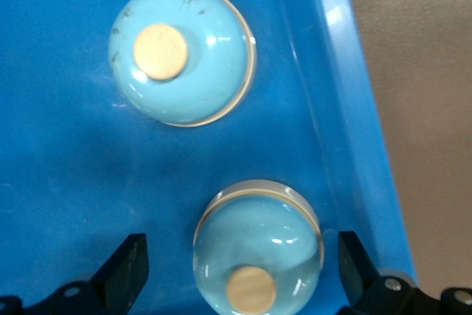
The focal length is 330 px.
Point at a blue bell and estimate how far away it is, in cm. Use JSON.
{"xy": [258, 249], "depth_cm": 13.2}
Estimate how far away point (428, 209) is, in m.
0.164
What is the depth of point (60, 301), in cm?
9.8
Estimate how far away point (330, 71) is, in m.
0.128
